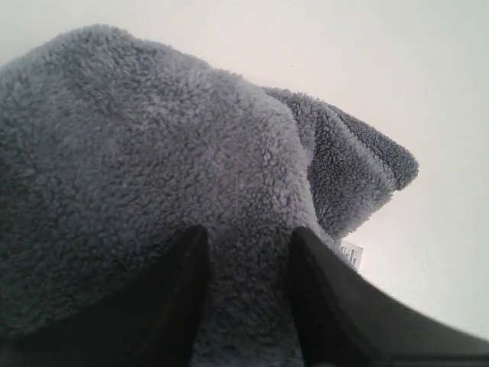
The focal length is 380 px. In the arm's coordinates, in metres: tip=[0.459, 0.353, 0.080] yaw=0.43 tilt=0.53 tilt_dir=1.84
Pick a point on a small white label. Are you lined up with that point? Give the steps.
Small white label: pixel (351, 254)
Where the gripper would land: (248, 274)
Gap right in the image: about 0.023 m
Gap up in the image: about 0.007 m
Image right, in the arm's axes = (cos(yaw), sin(yaw)) = (cos(0.43), sin(0.43)) = (0.909, 0.417)
Image up, in the arm's axes = (-sin(yaw), cos(yaw)) = (-0.417, 0.909)
Move = gap right * image right + gap up * image up = 0.023 * (0.909, 0.417) + 0.007 * (-0.417, 0.909) = (0.018, 0.016) m
Target = tip + move = (0.459, 0.353) + (0.018, 0.016) = (0.477, 0.369) m
Length of the move = sqrt(0.018^2 + 0.016^2) = 0.024 m
Lined up (within 0.02 m)? 0.024 >= 0.02, so no
